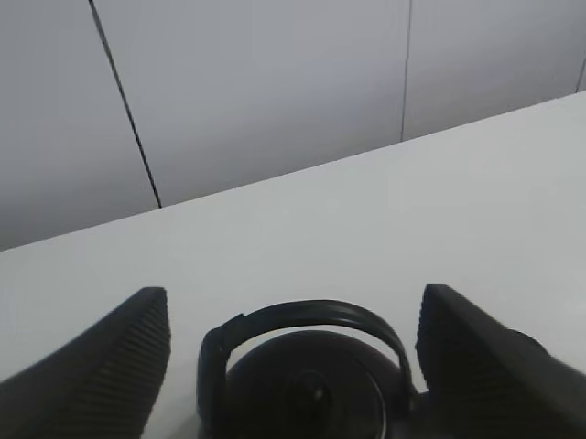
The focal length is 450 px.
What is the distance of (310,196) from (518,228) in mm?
210

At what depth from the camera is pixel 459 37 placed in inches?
25.56

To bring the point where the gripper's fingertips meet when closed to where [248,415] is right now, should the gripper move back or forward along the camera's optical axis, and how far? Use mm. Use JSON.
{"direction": "forward", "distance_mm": 103}

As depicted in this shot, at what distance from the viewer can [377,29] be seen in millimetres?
601

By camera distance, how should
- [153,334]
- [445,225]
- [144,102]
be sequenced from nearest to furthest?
[153,334] → [445,225] → [144,102]

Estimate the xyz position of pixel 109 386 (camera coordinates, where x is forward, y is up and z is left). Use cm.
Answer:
(8.5, -3.5, 3.4)

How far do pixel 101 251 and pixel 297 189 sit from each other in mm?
224

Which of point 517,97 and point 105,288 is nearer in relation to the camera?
point 105,288

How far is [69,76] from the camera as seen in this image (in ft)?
1.656

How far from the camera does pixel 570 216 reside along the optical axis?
0.411 m

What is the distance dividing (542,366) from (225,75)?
0.535m

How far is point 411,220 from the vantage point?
1.476 ft

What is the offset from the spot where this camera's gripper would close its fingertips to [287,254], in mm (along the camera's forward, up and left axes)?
(319, -22, 3)

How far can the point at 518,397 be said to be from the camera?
74 mm

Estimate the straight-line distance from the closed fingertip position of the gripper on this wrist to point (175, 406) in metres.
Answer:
0.255

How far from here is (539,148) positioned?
19.94 inches

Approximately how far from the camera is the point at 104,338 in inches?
3.47

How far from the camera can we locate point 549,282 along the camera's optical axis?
0.363m

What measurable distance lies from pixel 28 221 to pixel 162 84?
9.74 inches

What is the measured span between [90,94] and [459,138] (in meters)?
0.440

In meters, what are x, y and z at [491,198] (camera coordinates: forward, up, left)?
(0.454, 0.001, -0.199)

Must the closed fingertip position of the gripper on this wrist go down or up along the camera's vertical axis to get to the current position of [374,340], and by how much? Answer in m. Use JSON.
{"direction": "down", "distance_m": 0.078}

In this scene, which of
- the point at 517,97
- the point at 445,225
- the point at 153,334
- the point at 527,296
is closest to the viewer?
the point at 153,334

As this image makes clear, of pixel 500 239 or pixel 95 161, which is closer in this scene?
pixel 500 239

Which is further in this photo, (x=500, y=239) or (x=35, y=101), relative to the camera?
(x=35, y=101)

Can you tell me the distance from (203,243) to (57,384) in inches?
15.91

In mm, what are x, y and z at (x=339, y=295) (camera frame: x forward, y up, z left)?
(390, -83, -41)
